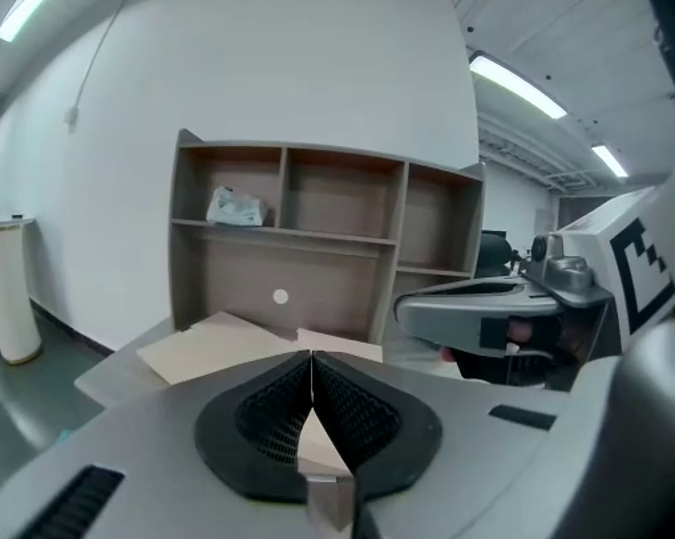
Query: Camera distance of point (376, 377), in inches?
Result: Around 3.1 in.
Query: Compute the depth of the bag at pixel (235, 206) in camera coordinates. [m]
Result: Around 0.442 m.
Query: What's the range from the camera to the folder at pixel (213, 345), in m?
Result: Around 0.456 m.
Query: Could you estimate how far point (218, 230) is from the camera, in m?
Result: Around 0.558 m.
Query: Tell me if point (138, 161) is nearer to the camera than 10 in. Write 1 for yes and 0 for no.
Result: 0
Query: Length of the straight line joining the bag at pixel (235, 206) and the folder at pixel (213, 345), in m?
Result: Around 0.374 m.
